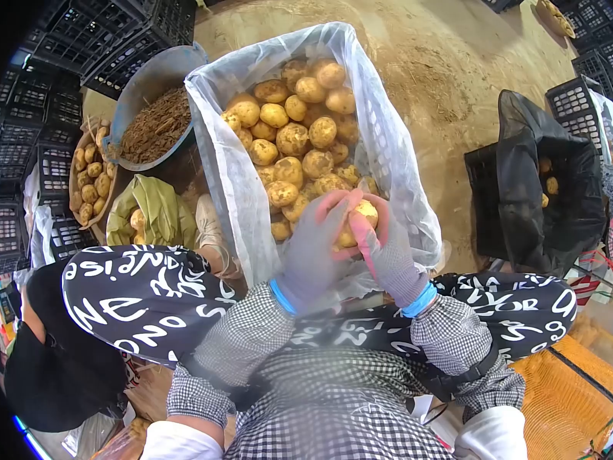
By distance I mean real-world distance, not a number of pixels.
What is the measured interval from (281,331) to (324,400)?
108 millimetres

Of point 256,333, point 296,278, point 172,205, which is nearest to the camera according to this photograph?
point 256,333

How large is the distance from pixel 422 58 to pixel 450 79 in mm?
124

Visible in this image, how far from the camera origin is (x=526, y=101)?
35.6cm

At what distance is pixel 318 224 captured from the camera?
0.281 meters

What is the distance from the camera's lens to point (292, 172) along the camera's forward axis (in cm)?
53.4

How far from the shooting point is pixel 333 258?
0.924 ft

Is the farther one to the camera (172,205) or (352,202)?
(172,205)

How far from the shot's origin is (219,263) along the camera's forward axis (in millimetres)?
572

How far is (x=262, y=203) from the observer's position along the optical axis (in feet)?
1.491

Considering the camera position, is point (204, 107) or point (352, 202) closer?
point (352, 202)

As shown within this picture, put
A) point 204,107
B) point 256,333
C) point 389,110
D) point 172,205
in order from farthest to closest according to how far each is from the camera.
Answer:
point 172,205 → point 204,107 → point 389,110 → point 256,333

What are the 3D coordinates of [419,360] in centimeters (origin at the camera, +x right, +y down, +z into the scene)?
(18.7, 22.3, 32.5)

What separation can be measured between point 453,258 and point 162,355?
30.69 inches

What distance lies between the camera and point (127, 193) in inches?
20.57

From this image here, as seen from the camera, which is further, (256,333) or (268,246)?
(268,246)

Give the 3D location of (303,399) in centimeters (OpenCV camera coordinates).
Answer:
(-1.0, 21.7, 24.8)

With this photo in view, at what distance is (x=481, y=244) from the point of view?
1.995 feet

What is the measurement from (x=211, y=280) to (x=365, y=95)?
0.428 m

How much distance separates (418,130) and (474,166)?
211 millimetres

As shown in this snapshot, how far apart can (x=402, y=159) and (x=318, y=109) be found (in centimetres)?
27.2

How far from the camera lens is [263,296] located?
0.291 meters

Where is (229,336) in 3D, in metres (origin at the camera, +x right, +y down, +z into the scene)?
(-0.101, 0.133, 0.267)
